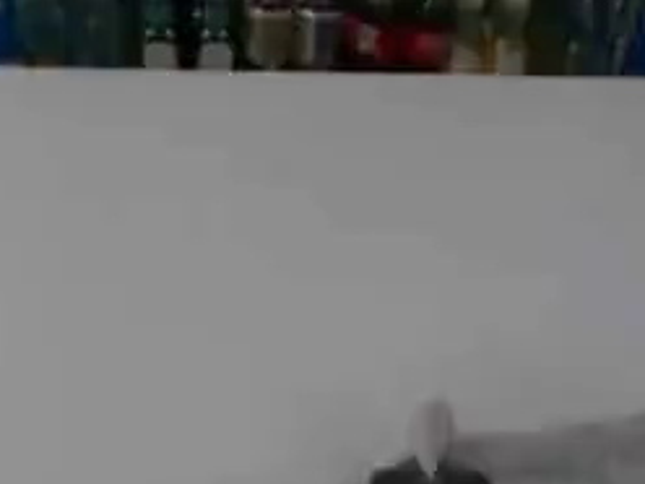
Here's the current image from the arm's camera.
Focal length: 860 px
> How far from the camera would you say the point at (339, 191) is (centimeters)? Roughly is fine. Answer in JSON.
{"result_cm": 34}
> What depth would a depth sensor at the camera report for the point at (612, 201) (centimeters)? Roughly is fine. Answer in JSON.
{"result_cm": 35}
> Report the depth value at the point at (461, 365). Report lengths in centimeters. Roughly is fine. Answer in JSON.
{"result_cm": 26}
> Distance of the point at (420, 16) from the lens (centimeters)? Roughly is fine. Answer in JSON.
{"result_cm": 120}
